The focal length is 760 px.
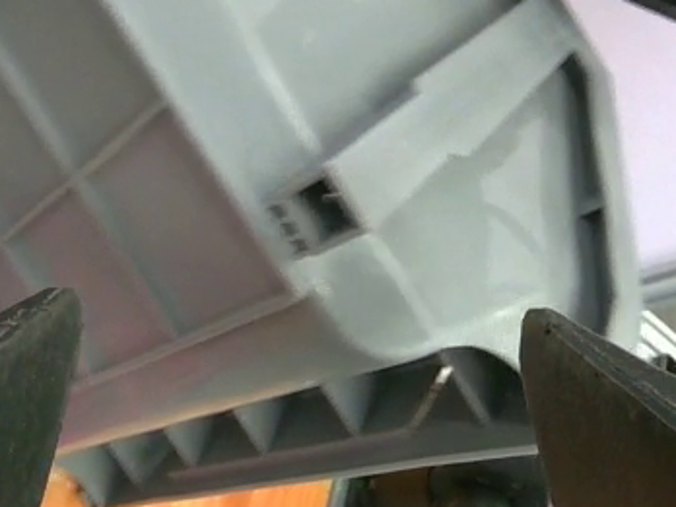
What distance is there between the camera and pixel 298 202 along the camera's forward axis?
0.16 metres

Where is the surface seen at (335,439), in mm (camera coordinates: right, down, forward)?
(-2, 72, 299)

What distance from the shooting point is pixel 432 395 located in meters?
0.27

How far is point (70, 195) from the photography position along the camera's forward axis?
0.20 meters

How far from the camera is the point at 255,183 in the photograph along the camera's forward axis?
0.16 m

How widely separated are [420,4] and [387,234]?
0.287 ft

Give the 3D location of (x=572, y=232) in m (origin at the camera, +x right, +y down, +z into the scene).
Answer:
(0.073, -0.007, 0.242)

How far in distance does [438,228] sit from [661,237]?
614 mm

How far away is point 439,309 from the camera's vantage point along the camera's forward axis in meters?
0.18

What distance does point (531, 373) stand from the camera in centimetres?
14.2

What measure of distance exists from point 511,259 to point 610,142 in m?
0.08

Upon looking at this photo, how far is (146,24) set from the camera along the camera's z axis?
15.6 centimetres

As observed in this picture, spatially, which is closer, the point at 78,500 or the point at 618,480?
the point at 618,480

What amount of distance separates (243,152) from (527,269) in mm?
94

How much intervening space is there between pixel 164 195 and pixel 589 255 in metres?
0.14

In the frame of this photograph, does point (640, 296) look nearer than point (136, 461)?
Yes

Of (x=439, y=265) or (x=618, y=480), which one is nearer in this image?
(x=618, y=480)

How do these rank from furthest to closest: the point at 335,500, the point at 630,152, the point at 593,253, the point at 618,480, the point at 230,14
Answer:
1. the point at 630,152
2. the point at 335,500
3. the point at 593,253
4. the point at 230,14
5. the point at 618,480

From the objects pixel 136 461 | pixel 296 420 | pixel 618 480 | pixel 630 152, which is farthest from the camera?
pixel 630 152

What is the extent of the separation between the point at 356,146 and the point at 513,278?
7.3 cm

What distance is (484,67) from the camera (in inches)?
8.11

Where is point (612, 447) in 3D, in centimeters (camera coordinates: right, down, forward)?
(3.7, 2.6, 10.6)

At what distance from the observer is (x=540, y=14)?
0.24m
